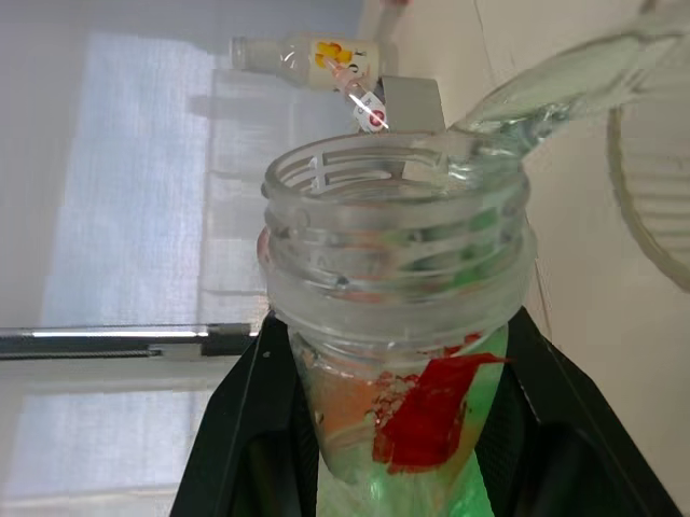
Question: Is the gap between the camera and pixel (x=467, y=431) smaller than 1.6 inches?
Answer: no

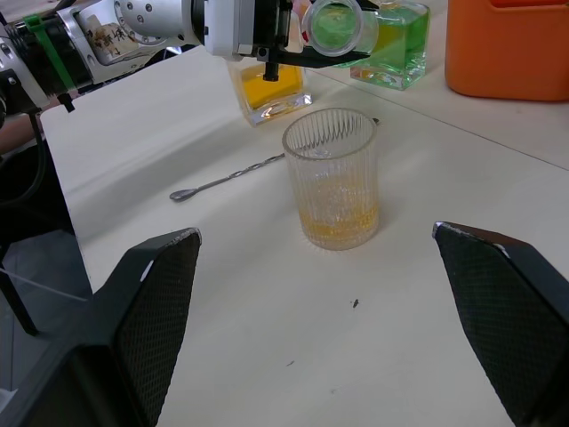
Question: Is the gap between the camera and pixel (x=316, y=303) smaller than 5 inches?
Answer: no

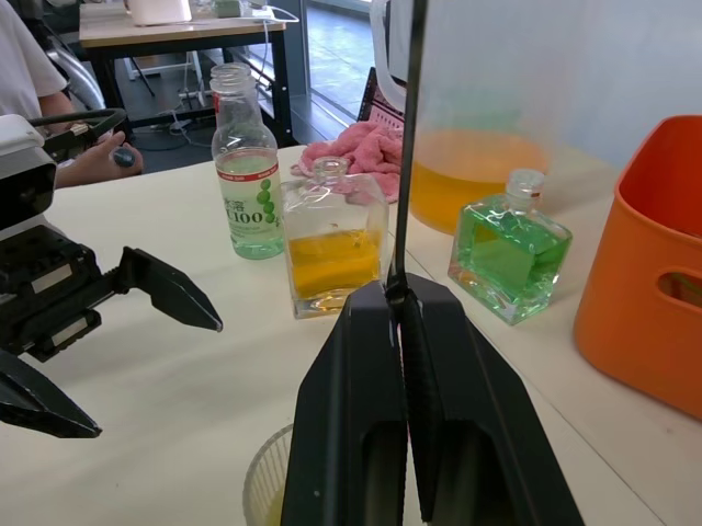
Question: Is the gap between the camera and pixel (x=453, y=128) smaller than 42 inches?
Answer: yes

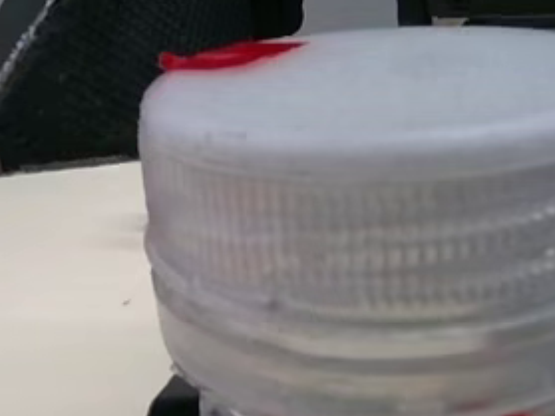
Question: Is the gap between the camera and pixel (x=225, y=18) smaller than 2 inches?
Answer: no

